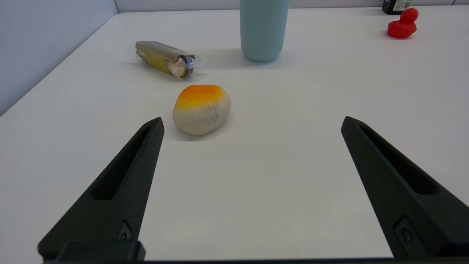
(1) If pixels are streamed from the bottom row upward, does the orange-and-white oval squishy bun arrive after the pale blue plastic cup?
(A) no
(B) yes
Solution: (A)
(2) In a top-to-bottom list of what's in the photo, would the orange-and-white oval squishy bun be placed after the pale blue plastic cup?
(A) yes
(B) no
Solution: (A)
